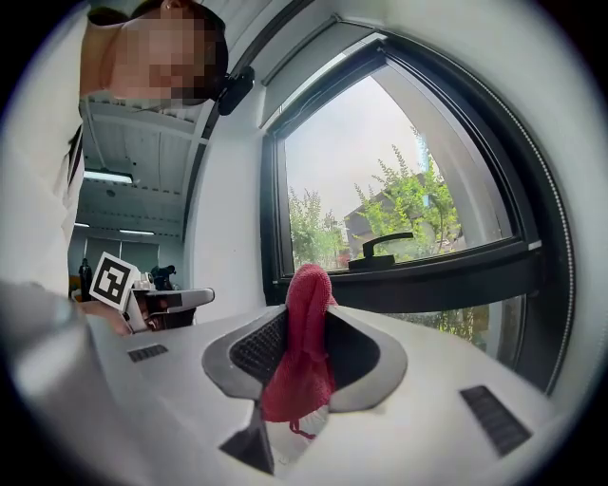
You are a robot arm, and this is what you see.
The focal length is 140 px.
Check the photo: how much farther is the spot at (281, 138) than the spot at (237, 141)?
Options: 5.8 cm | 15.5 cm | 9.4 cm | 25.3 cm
15.5 cm

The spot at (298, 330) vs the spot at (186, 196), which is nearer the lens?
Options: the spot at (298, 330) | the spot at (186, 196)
the spot at (298, 330)

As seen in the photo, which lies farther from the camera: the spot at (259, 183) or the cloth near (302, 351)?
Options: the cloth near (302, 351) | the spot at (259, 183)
the spot at (259, 183)

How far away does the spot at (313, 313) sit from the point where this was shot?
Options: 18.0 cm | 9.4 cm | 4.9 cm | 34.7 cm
9.4 cm

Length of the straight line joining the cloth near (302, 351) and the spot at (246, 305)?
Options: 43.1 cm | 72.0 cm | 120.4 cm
43.1 cm

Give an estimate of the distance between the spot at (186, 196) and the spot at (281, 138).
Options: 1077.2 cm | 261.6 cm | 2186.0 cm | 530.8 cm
261.6 cm

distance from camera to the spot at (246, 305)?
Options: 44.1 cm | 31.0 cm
44.1 cm

